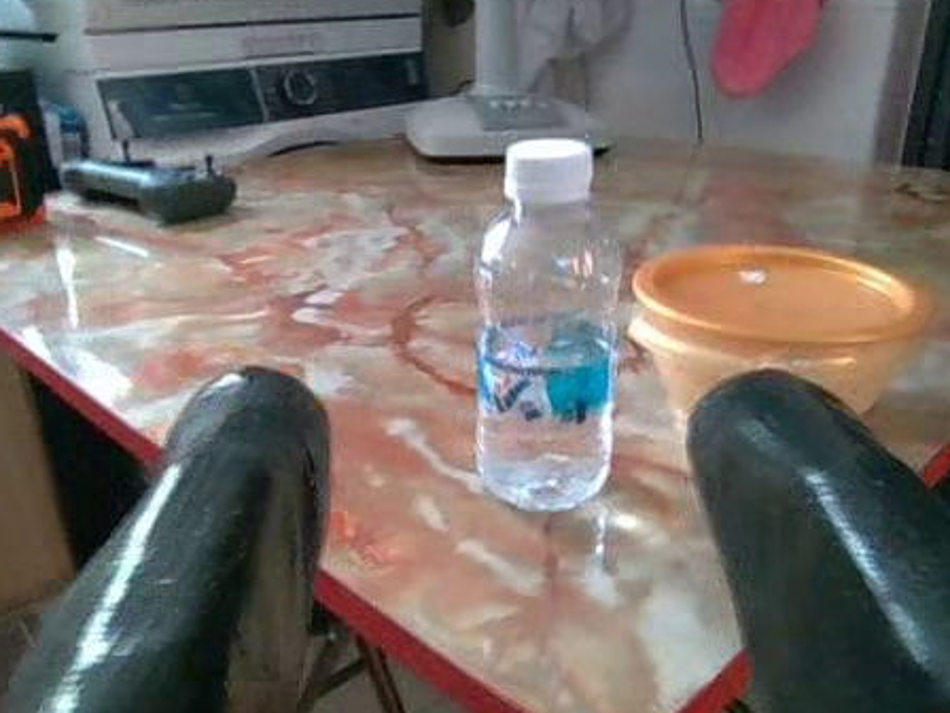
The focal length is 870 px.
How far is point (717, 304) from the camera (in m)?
0.40
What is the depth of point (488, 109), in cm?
101.7
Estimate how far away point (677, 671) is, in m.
0.26
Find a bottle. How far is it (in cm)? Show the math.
Location: (543, 323)
Endpoints: (480, 325), (620, 325)
Span in pixels = 620 - 480 = 140 px
Real span: about 5.2 cm
Distance from the camera = focal length * real span / span in pixels = 870 * 5.2 / 140 = 32.3 cm
